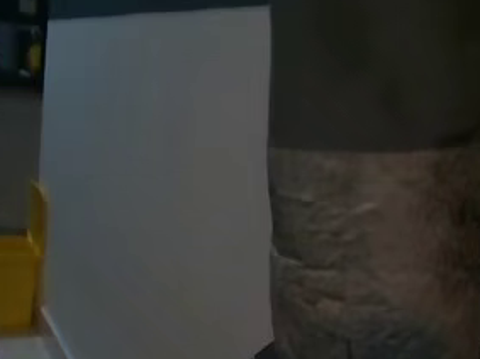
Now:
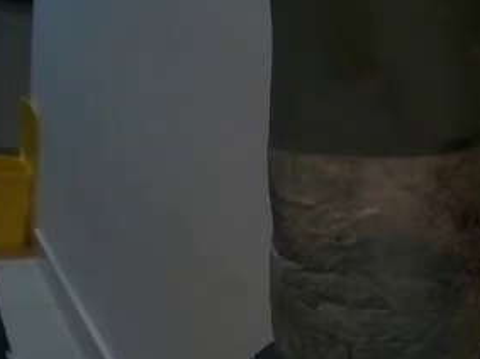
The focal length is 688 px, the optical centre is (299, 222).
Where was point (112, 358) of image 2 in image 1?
out of view
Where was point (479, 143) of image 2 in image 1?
on the gripper
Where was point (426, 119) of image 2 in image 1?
on the gripper
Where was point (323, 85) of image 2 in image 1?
on the gripper
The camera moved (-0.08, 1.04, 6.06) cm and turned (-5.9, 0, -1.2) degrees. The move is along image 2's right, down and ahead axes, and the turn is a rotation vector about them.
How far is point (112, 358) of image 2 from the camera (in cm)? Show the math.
Match in image 1: out of view, so can't triangulate
Estimated depth: about 148.4 cm
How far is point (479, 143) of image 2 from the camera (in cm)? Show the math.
Match in image 1: it moves with the camera, so can't triangulate
Estimated depth: about 6.4 cm
